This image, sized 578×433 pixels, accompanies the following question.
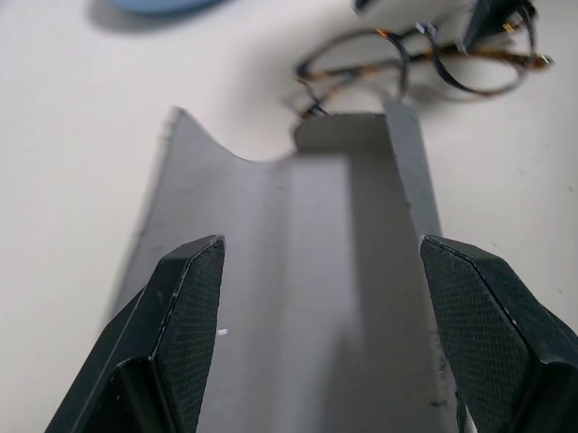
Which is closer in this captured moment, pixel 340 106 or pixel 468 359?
pixel 468 359

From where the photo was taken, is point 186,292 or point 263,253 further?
point 263,253

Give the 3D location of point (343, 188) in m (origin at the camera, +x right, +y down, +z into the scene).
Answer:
(0.025, -0.013, 0.169)

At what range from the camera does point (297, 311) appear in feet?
0.479

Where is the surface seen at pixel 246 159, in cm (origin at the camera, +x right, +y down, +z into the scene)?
(-2.2, -2.9, 19.3)

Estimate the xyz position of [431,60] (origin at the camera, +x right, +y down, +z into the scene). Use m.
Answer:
(0.073, -0.081, 0.190)

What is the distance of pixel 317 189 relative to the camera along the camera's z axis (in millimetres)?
173

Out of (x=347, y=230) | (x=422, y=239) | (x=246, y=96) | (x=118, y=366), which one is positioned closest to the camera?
(x=118, y=366)

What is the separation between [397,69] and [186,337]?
177mm

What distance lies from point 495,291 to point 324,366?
7.9cm

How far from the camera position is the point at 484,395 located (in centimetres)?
7.0

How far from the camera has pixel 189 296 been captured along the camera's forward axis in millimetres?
74

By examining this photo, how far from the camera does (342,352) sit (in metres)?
0.133

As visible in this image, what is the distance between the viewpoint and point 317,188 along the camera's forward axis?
0.567 feet

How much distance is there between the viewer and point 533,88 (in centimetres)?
16.6

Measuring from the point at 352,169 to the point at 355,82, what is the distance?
0.057 m

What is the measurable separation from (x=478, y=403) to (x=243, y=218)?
12.4cm

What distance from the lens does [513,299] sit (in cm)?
6.6

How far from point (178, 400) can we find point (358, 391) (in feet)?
0.250

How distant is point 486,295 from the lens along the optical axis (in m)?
0.068

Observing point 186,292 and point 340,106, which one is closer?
point 186,292

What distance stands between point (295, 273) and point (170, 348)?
0.311 feet

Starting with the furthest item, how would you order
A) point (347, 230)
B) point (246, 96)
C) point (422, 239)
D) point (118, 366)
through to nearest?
point (246, 96) → point (347, 230) → point (422, 239) → point (118, 366)
